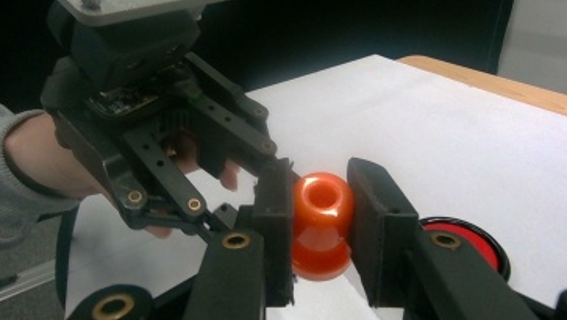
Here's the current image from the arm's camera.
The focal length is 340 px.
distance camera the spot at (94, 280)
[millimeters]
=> 254mm.
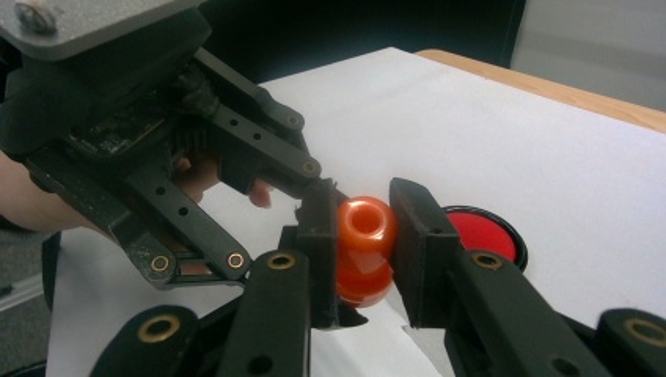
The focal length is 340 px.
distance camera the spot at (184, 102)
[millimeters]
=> 116mm.
